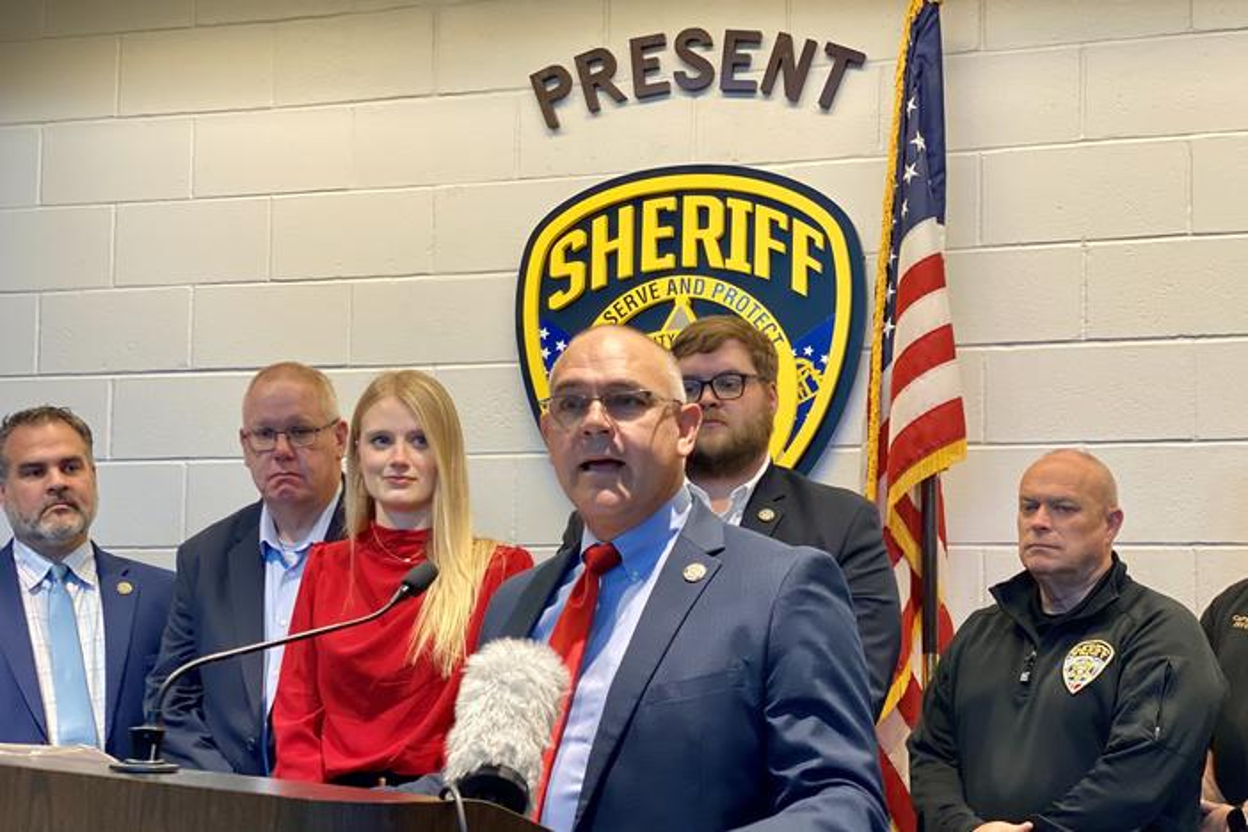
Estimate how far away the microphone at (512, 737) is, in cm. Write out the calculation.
Edges: (526, 639), (480, 799)
Real size parallel to the image plane ≈ 17.6 cm
Size in pixels = √((526 − 480)² + (799 − 639)²) = 166 px
Focal length ≈ 1750 px
Distance = focal length × real size ÷ size in pixels = 1750 × 17.6 ÷ 166 = 185.5 cm
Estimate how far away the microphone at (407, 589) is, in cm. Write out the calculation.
Edges: (128, 772), (424, 562)
Real size parallel to the image plane ≈ 37.0 cm
Size in pixels = √((424 − 128)² + (772 − 562)²) = 363 px
Distance = focal length × real size ÷ size in pixels = 1750 × 37.0 ÷ 363 = 178.4 cm
